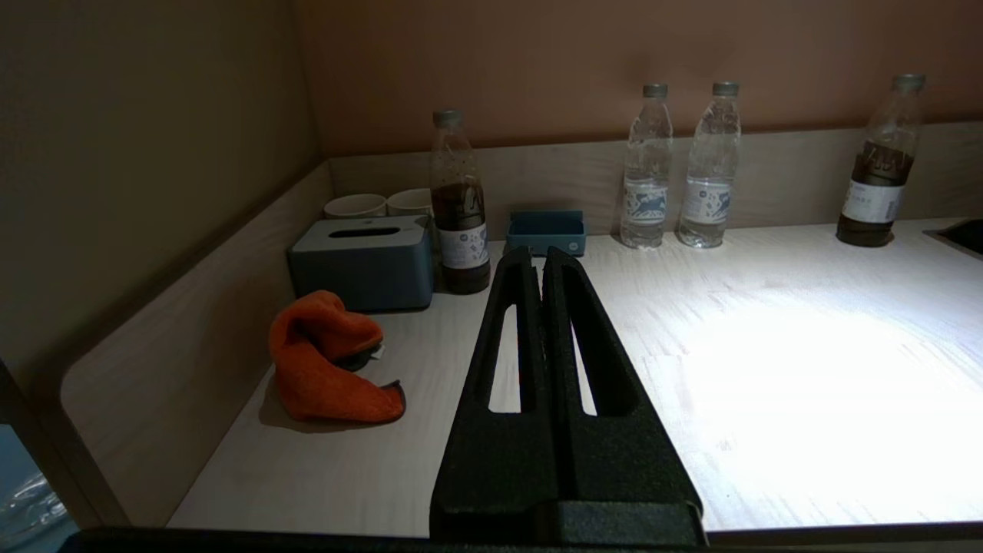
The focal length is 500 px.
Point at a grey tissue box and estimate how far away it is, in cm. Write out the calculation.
Location: (359, 258)
Edges: (289, 268), (430, 261)
Apparent size = √((430 − 289)² + (268 − 261)²) = 141 px
True size ≈ 16.8 cm
Distance = focal length × true size / apparent size = 500 × 16.8 / 141 = 59.6 cm
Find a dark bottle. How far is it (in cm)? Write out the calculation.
Location: (885, 158)
Edges: (859, 245), (909, 75)
Apparent size = √((909 − 859)² + (245 − 75)²) = 177 px
True size ≈ 22.7 cm
Distance = focal length × true size / apparent size = 500 × 22.7 / 177 = 64.1 cm
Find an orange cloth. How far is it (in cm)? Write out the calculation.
Location: (319, 332)
Edges: (307, 295), (350, 419)
Apparent size = √((350 − 307)² + (419 − 295)²) = 131 px
True size ≈ 12.2 cm
Distance = focal length × true size / apparent size = 500 × 12.2 / 131 = 46.6 cm
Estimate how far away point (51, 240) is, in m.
0.299
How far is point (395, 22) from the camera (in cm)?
67.0
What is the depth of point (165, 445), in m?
0.371
